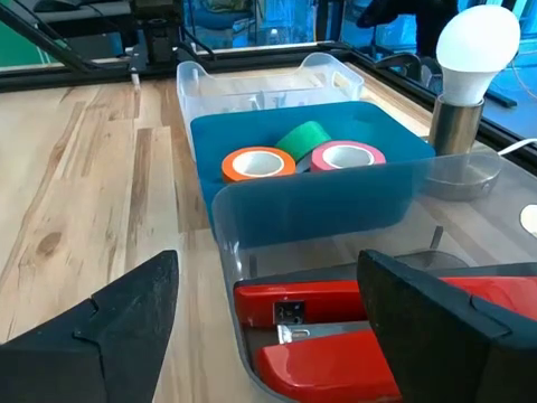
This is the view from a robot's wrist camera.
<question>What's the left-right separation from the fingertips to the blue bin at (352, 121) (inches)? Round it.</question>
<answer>right: 4 inches</answer>
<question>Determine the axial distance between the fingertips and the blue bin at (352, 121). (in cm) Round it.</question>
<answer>around 28 centimetres</answer>
